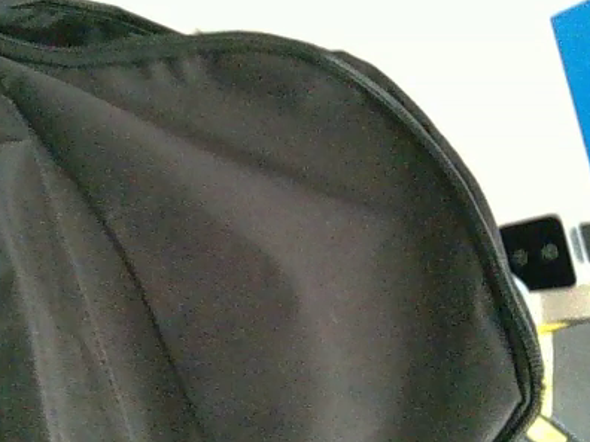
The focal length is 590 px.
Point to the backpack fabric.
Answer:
(195, 282)

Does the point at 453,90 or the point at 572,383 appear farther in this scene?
the point at 453,90

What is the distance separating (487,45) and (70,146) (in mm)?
661

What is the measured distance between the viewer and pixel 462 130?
0.80 m

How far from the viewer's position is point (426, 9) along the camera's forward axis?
2.628 feet

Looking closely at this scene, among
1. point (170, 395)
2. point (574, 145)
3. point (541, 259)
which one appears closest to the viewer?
point (170, 395)

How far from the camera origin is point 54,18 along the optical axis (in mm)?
281

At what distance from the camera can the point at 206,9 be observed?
0.52 meters

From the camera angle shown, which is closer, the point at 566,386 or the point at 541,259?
the point at 566,386

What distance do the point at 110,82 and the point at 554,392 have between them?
0.23 meters

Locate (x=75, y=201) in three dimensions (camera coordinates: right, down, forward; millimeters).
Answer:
(-93, -8, 240)

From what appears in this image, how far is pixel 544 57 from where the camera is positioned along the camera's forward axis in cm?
74.1

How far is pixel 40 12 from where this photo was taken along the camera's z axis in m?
0.28

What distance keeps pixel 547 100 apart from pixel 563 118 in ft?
0.10

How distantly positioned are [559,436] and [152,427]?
0.18 metres

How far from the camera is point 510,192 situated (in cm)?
78.7

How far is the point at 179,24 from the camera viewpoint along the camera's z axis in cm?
48.8

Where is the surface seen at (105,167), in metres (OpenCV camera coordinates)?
(-0.079, -0.022, 0.239)
